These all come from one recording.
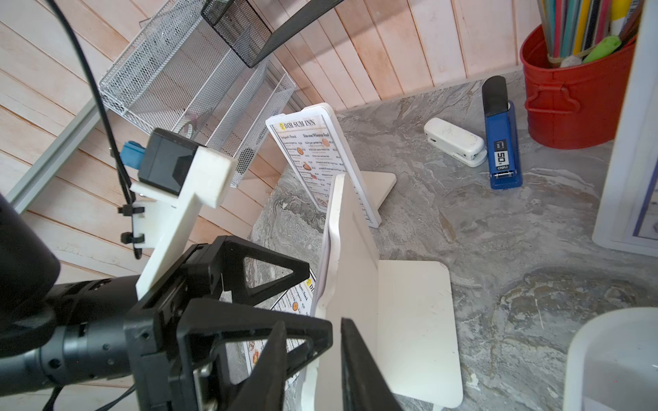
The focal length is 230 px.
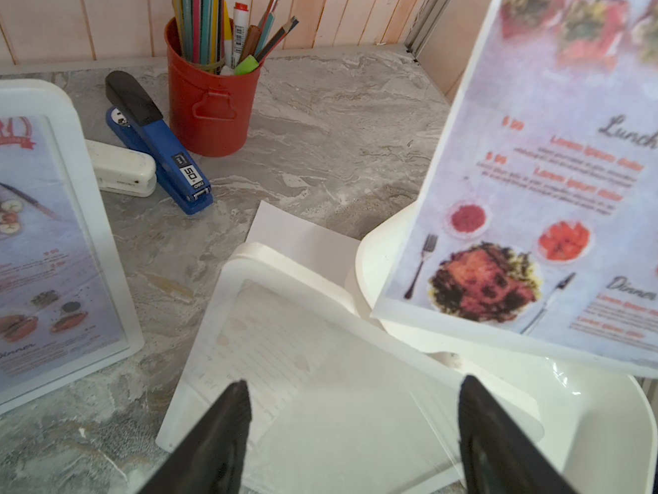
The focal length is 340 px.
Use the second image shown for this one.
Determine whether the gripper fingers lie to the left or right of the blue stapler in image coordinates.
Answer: Right
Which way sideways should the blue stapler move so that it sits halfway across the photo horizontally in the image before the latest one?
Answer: Left
